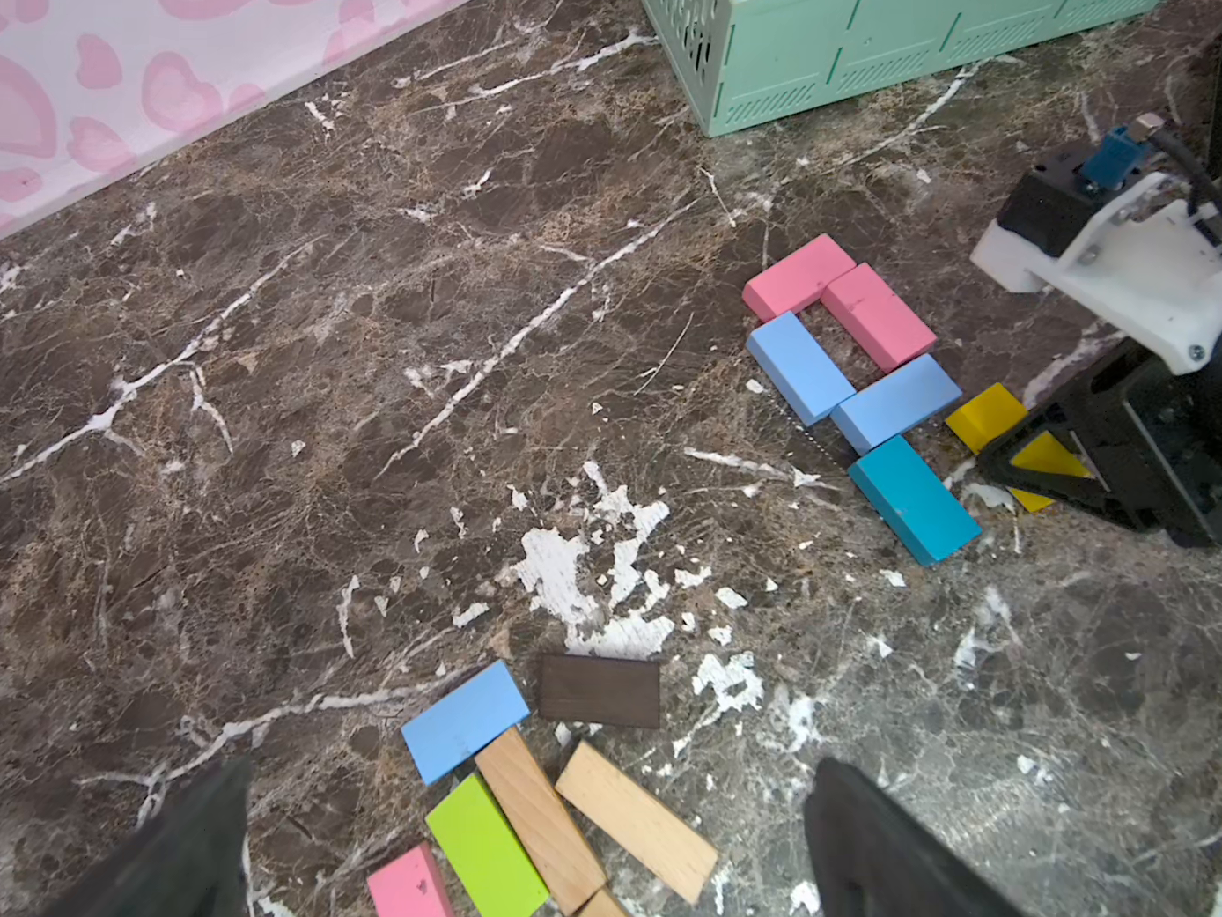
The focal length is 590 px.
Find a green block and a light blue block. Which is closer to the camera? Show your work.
Green block: pixel (466, 822), depth ≈ 28.0 cm
Light blue block: pixel (783, 344), depth ≈ 35.0 cm
Comparison: 28.0 < 35.0
Closer to the camera: green block
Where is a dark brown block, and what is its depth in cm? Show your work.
Pixel: (588, 690)
Opposite edges: (539, 685), (659, 696)
Size in the image = √((659 - 539)² + (696 - 685)²) = 121 px
Real size ≈ 5.9 cm
Distance from the camera = focal length × real size / size in the image = 590 × 5.9 / 121 = 28.8 cm
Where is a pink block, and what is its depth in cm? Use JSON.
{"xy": [407, 888], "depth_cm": 27.3}
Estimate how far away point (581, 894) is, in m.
0.266
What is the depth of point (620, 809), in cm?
27.5
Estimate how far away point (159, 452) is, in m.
0.387
